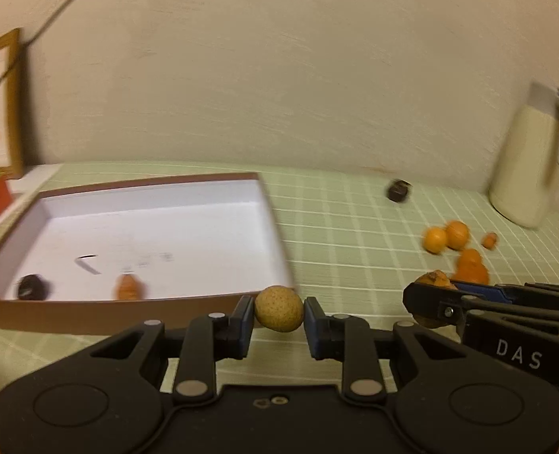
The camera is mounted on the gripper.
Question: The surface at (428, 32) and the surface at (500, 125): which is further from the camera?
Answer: The surface at (500, 125).

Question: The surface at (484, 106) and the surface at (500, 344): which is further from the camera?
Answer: The surface at (484, 106).

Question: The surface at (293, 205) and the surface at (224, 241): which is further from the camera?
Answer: The surface at (293, 205).

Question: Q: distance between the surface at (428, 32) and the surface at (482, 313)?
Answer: 49.6 cm.

